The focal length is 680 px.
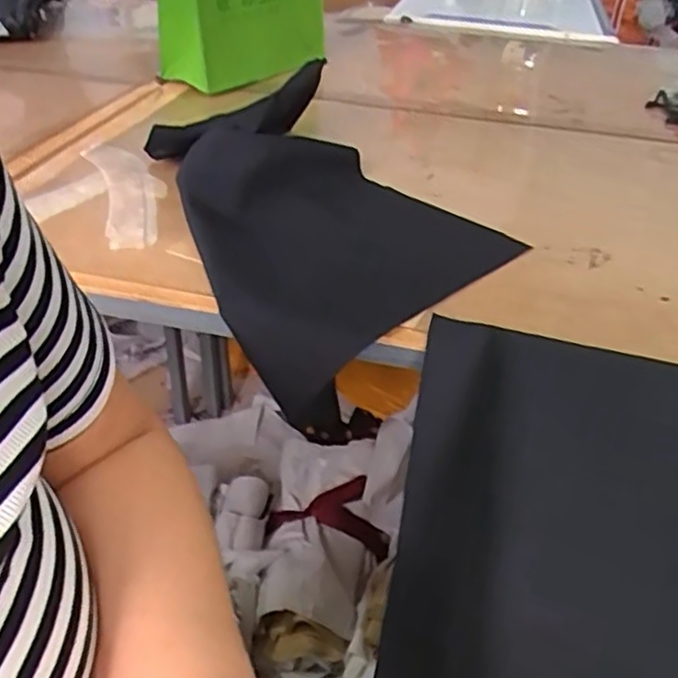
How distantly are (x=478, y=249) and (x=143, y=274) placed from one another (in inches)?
13.08

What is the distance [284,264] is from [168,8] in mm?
587

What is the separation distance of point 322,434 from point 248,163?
803 mm

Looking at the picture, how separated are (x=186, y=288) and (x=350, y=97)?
0.55m

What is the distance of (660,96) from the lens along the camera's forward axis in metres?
1.06

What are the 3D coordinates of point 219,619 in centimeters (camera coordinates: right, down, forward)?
(-4.6, 10.8, 26.2)

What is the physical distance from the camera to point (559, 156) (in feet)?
3.13

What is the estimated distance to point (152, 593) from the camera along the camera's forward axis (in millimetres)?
262

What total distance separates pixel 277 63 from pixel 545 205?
49.1cm

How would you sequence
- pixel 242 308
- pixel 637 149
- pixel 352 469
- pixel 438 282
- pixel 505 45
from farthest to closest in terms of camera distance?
pixel 505 45 → pixel 352 469 → pixel 637 149 → pixel 438 282 → pixel 242 308

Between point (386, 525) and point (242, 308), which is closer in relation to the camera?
point (242, 308)

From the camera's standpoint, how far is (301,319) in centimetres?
57.2

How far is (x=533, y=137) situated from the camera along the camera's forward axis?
39.32 inches

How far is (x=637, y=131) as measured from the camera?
3.345ft

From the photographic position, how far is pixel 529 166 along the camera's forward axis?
955mm

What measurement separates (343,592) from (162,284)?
0.65m

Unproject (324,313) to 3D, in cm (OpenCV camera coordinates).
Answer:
(-1.2, -2.2, 58.2)

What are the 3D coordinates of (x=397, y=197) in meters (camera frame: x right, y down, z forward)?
(0.066, -0.159, 0.769)

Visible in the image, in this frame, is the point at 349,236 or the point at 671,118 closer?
the point at 349,236

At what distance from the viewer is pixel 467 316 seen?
1.907 feet

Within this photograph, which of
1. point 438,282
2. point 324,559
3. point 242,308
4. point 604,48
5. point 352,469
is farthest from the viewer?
point 604,48

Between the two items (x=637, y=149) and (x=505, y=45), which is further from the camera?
(x=505, y=45)

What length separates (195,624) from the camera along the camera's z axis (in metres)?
0.25
